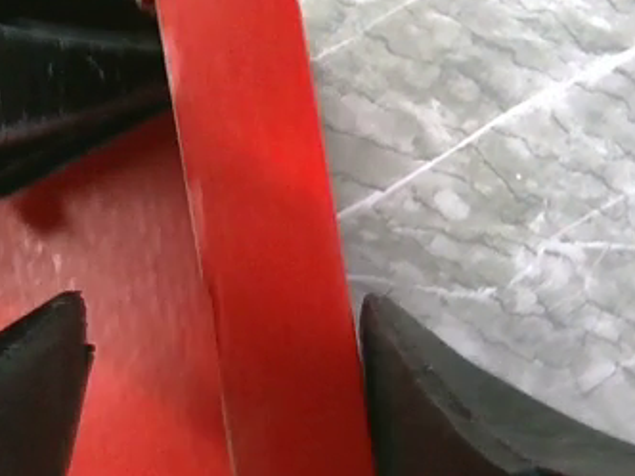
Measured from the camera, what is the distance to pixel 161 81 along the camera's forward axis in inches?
5.73

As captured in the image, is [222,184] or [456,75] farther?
[456,75]

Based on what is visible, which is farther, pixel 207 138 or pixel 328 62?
pixel 328 62

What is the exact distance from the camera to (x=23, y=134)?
4.53 inches

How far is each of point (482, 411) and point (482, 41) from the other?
13.5 centimetres

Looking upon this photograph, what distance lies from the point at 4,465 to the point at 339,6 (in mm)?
146

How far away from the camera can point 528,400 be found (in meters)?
0.095

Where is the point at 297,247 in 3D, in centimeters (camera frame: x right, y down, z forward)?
(-0.3, 0.1, 12.2)

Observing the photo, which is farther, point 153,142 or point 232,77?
point 153,142

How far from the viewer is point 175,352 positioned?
0.660ft

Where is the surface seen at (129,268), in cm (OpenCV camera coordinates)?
(-5.1, 0.8, 19.9)

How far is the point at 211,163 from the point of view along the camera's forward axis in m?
0.120

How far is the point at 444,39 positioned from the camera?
201 mm

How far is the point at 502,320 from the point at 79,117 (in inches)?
5.11

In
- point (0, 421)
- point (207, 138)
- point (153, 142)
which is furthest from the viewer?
point (153, 142)

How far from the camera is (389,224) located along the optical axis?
207 mm

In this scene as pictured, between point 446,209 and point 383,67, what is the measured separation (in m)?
0.042

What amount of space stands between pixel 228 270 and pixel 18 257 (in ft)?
0.332

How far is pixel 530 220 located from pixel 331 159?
0.183ft

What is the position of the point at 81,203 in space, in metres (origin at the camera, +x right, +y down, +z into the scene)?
(-0.063, -0.009, 0.197)

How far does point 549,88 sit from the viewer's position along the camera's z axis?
0.203 metres

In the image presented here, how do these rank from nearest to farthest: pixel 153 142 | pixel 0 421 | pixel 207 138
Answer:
pixel 0 421 → pixel 207 138 → pixel 153 142

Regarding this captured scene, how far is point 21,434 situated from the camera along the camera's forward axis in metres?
0.104
